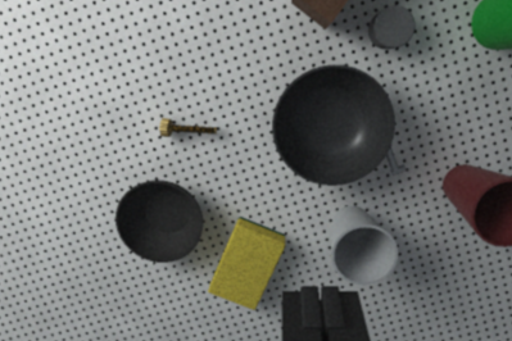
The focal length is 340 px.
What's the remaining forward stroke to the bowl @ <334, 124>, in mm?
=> around 324 millimetres
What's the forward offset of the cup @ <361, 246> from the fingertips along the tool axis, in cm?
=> around 28.0 centimetres
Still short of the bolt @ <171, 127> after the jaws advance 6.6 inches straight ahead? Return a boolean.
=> true
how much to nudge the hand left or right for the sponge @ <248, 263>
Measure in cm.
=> 5.9 centimetres to the left
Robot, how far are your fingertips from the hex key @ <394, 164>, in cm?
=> around 34.9 centimetres
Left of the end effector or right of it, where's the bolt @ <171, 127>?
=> left
